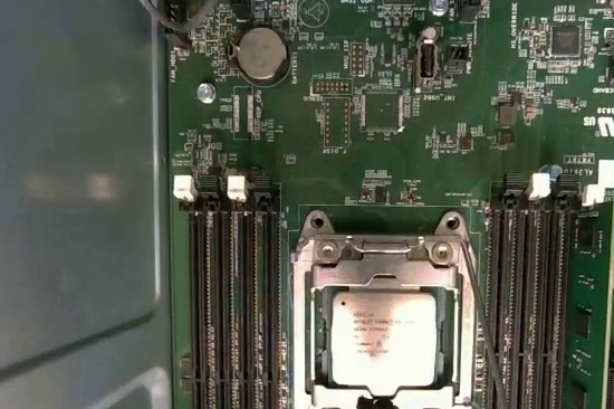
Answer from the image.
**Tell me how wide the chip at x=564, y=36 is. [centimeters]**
1.2 cm

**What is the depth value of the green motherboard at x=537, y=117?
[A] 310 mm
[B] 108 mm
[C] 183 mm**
[C] 183 mm

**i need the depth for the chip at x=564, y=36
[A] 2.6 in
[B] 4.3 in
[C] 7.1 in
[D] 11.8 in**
[C] 7.1 in

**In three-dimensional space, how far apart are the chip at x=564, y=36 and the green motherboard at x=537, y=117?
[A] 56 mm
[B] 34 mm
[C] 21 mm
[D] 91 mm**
[B] 34 mm

